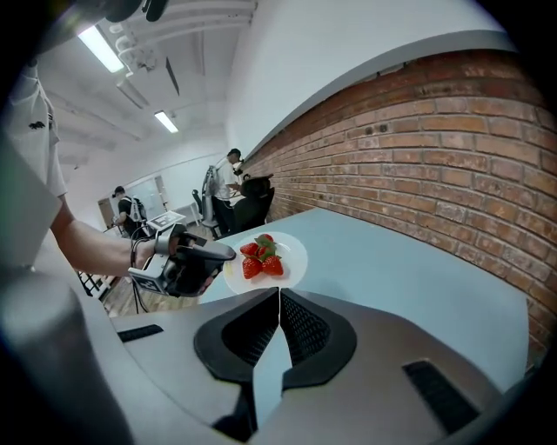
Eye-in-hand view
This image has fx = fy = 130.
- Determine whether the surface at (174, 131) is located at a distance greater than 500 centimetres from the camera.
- no
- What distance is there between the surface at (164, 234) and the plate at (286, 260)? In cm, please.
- 21.9 centimetres
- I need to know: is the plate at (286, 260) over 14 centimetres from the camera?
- yes
